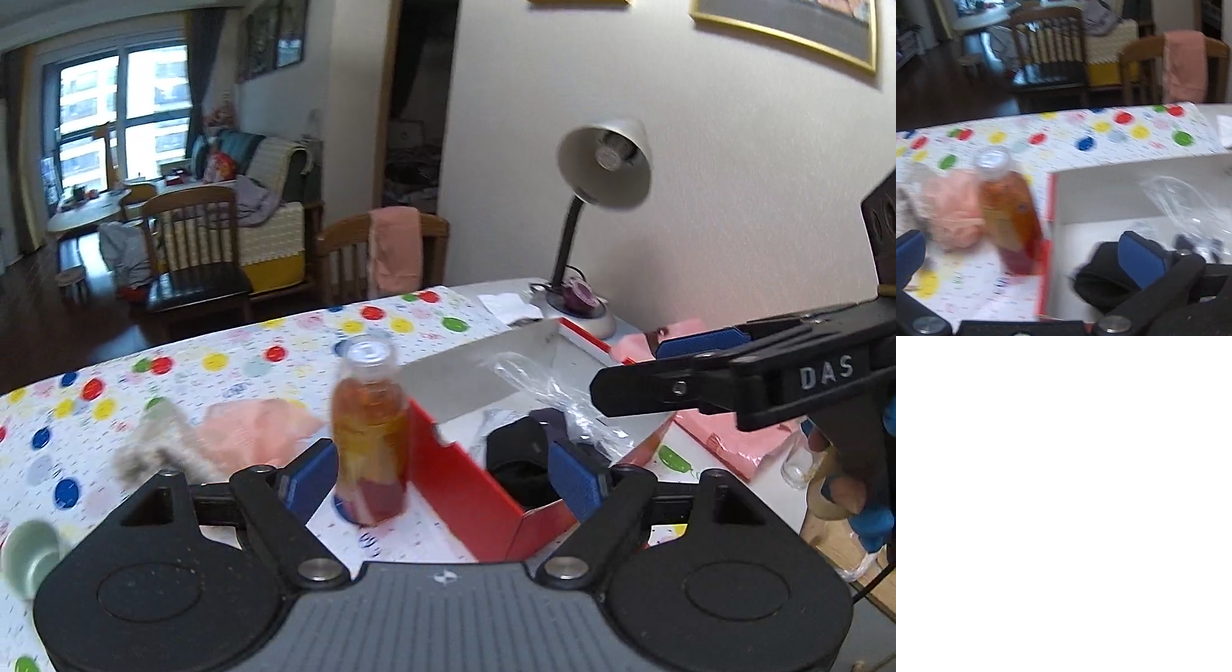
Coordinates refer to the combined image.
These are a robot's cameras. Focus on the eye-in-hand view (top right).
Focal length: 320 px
Question: is the orange-filled bottle at (1007,207) over 3 cm wide
Return JSON.
Answer: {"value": true}

Question: From the camera, how far is the orange-filled bottle at (1007,207)? Answer in cm. Roughly is fine. Return JSON.
Answer: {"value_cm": 34}

